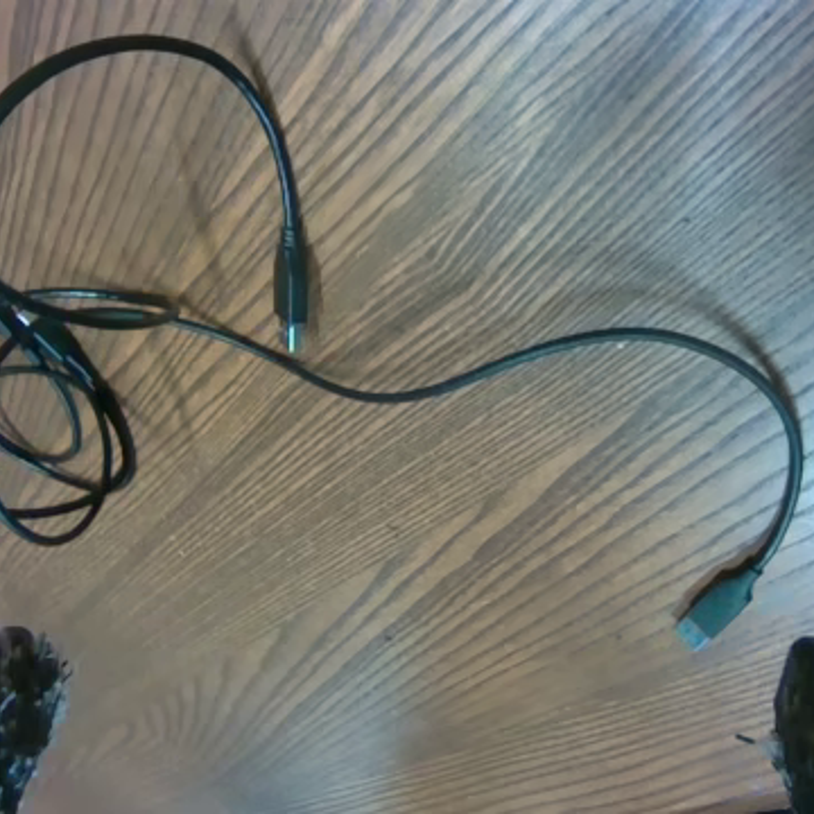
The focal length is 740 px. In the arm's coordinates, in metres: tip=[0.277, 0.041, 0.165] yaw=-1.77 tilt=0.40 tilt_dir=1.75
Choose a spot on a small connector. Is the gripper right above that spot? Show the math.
Small connector: at (726, 598)
Spot straight below the gripper: (632, 235)
Error right in the picture ≈ 0.057 m
Error up in the picture ≈ -0.132 m
Picture right, in the arm's axes = (cos(yaw), sin(yaw)) = (cos(-1.77), sin(-1.77)) = (-0.198, -0.980)
Picture up, in the arm's axes = (-sin(yaw), cos(yaw)) = (0.980, -0.198)
Move = error right × picture right + error up × picture up = 0.057 × (-0.198, -0.980) + (-0.132) × (0.980, -0.198) = (-0.141, -0.030) m
Goal = tip + move = (0.277, 0.041) + (-0.141, -0.030) = (0.136, 0.011) m
Distance to move = √((-0.141)² + (-0.030)²) = 0.144 m
Lined up (within 0.02 m)? 0.144 ≥ 0.02, so no
